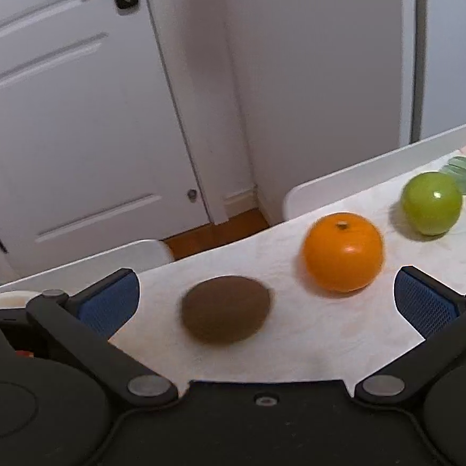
**If this image had been mistakenly mirrored left-to-right, on which side of the orange at column 343, row 252 would the kiwi appear, right or left?**
right

**In the horizontal range covered by the orange at column 343, row 252 and the kiwi, is the kiwi at the right or left end?**
left

